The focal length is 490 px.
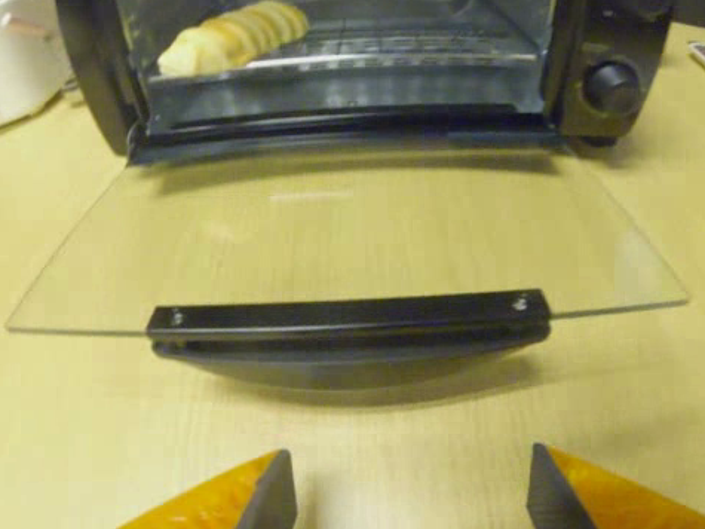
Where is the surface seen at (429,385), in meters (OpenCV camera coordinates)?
(0.029, 0.054, 0.183)

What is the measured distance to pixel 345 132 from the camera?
0.269 m

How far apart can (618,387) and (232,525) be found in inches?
6.23

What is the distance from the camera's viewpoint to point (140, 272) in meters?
0.235

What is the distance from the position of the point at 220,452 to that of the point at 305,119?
0.201 metres

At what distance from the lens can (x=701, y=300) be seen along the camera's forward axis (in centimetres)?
19.5

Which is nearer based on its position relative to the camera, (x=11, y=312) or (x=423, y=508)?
(x=423, y=508)

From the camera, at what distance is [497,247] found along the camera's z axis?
0.228 m

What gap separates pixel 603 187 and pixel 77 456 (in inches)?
12.39

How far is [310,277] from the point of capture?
0.734 ft

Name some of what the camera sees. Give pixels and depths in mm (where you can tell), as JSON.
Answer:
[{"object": "glass door", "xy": [342, 234]}, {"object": "toaster oven", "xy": [371, 11], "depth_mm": 378}, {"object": "food", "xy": [233, 37], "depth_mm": 227}]

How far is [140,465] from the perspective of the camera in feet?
0.549

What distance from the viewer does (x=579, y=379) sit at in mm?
177

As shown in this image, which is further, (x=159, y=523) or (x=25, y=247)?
(x=25, y=247)

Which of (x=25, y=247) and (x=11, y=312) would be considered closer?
(x=11, y=312)

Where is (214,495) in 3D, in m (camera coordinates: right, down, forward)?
(-0.039, 0.070, 0.113)

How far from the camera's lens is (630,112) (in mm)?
237

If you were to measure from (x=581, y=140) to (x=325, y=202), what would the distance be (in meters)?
0.179
